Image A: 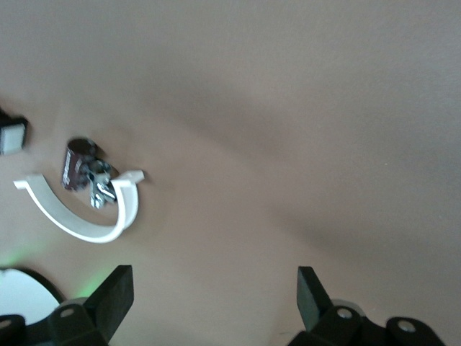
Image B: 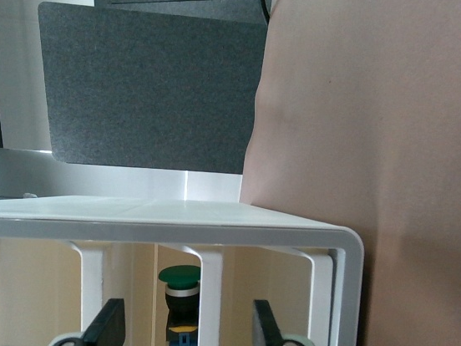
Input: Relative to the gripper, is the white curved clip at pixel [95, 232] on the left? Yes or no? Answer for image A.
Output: yes
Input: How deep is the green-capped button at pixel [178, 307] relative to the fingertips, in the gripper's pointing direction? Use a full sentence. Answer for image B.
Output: Measured along the approach axis, the fingertips are short of the green-capped button at pixel [178, 307] by 8.9 cm.
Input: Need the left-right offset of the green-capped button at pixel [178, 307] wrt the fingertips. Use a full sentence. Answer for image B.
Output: Measured sideways from the fingers, the position of the green-capped button at pixel [178, 307] is 1.3 cm to the left.
